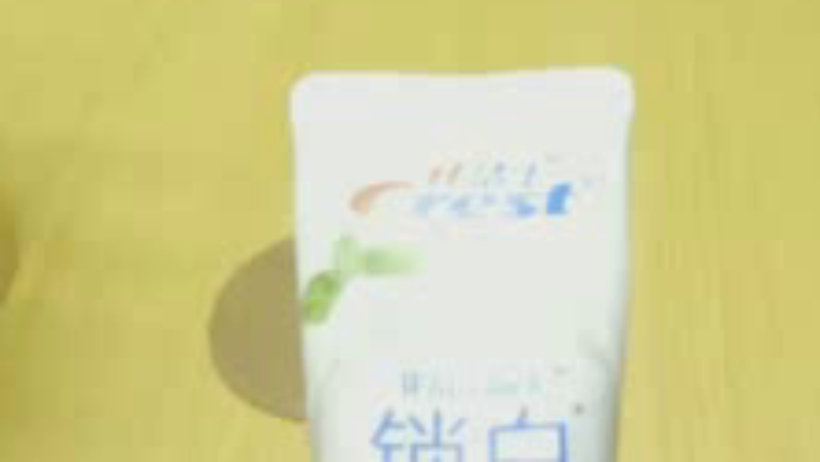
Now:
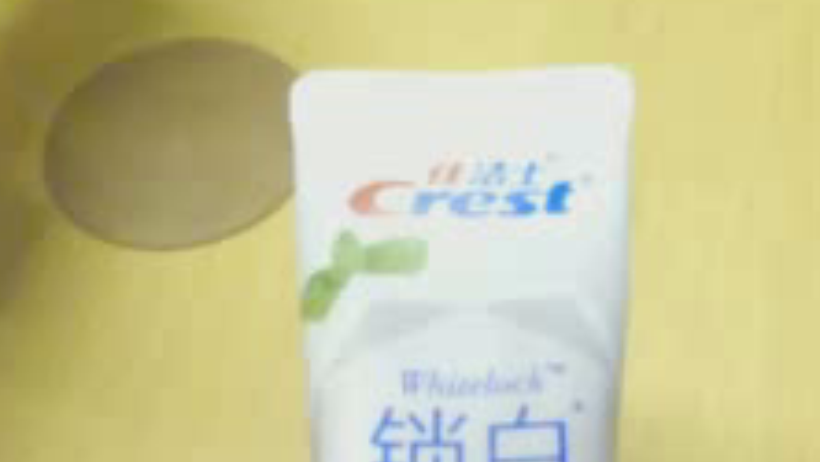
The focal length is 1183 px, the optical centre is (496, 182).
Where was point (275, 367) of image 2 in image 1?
out of view
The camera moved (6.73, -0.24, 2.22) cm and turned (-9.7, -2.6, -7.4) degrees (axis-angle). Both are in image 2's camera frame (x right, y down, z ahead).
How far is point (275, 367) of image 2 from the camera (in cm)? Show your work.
Same point in image 1: out of view, so can't triangulate
Depth by eye ≈ 33.9 cm
